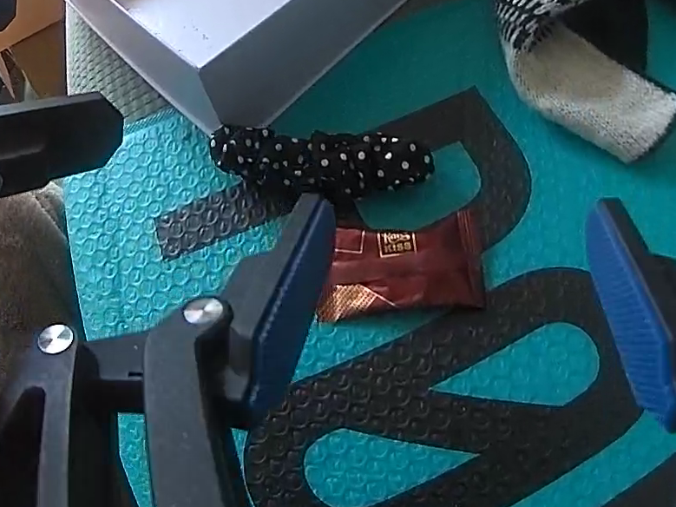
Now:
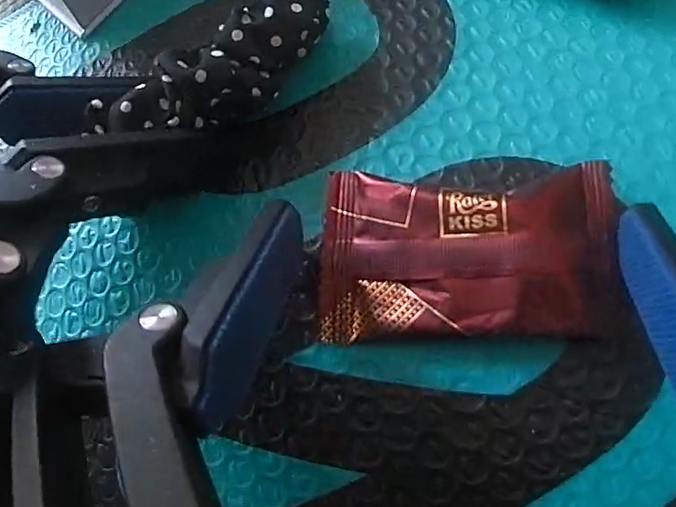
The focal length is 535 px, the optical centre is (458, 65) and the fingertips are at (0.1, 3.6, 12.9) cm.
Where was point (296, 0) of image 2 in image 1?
[410, 143]
